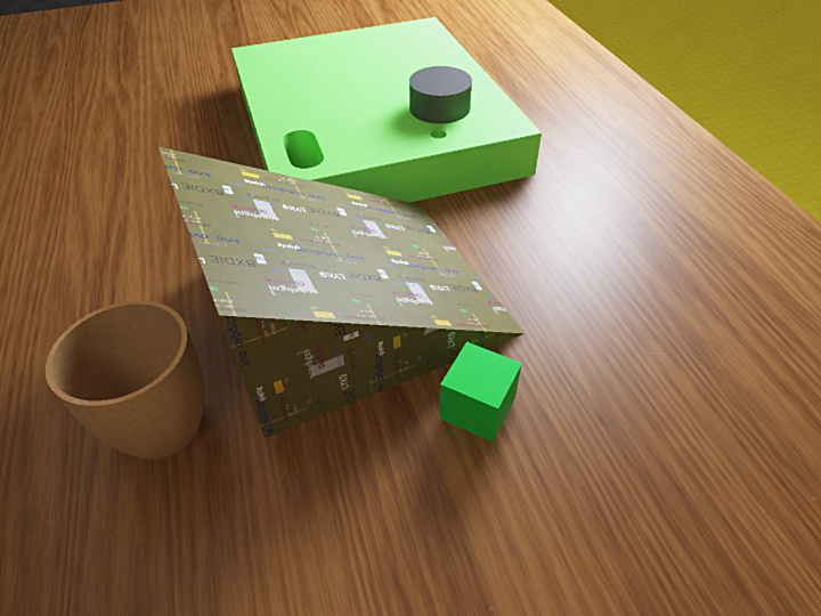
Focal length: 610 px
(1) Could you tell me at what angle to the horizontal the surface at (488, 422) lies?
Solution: 90 deg
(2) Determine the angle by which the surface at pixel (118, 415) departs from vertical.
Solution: 1 deg
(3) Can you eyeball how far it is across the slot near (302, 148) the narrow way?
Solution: 2.3 cm
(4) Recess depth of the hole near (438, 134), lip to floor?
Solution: 0.5 cm
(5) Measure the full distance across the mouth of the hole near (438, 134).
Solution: 1.1 cm
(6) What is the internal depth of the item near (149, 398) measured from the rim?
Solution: 5.3 cm
